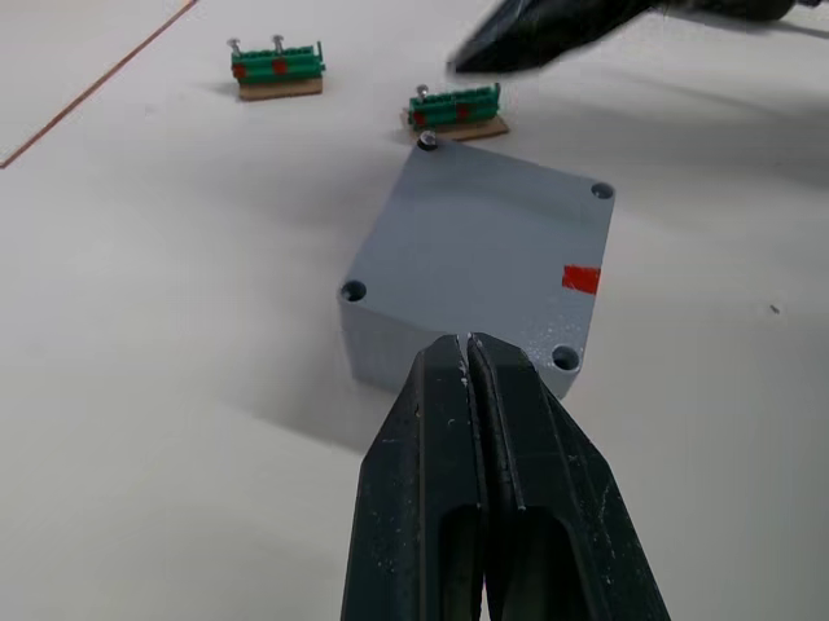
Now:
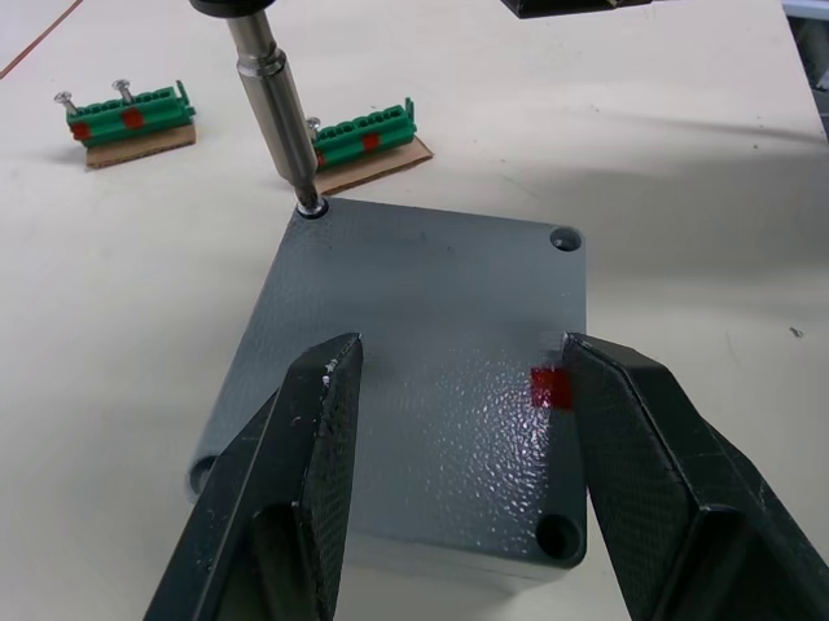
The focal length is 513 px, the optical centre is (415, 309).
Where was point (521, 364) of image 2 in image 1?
[559, 262]
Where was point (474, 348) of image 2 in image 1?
[525, 245]
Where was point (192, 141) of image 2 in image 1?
[319, 91]
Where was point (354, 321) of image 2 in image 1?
[453, 219]
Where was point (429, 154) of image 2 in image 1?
[506, 129]
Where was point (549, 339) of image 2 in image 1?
[575, 248]
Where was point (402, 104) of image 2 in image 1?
[491, 86]
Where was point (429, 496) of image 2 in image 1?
[484, 319]
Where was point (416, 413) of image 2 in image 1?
[482, 274]
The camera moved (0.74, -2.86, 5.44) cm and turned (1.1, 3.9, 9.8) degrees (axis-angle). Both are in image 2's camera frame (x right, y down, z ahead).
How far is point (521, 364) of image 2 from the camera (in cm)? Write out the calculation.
In image 1: (559, 262)
Lens distortion: small
Corrected for the turn = (559, 262) rotated by (-1.1, -3.9, -9.8) degrees = (513, 252)
Parallax in y = 252 - 364 = -112 px
Pixels from centre = 252 - 309 = -57 px
Depth = (focal length * move down - pixels from centre * move ahead) / parallax = (513 * (-2.86) - (-57) * 5.44) / (-112) = (-1467.18 - (-310.08)) / (-112) = -1157.1 / (-112) = 10.3 cm
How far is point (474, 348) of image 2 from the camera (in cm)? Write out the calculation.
In image 1: (525, 245)
Lens distortion: small
Corrected for the turn = (525, 245) rotated by (-1.1, -3.9, -9.8) degrees = (477, 241)
Parallax in y = 241 - 348 = -107 px
Pixels from centre = 241 - 309 = -68 px
Depth = (focal length * move down - pixels from centre * move ahead) / parallax = (513 * (-2.86) - (-68) * 5.44) / (-107) = (-1467.18 - (-369.92)) / (-107) = -1097.26 / (-107) = 10.3 cm
